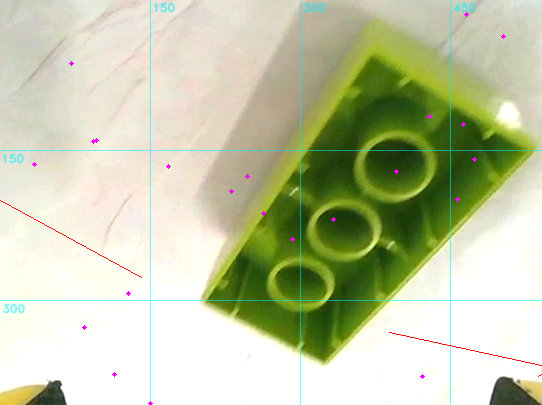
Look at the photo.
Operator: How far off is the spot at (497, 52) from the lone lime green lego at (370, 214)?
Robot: 39 millimeters
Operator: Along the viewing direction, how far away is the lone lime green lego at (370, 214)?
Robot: 97 millimeters
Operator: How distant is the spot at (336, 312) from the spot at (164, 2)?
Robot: 73 millimeters
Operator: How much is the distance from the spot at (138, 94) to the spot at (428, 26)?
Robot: 60 millimeters
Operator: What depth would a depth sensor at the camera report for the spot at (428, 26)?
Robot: 99 millimeters
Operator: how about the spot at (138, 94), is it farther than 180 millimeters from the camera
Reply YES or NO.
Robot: NO
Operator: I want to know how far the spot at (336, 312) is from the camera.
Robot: 117 millimeters
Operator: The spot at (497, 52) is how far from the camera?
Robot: 99 millimeters
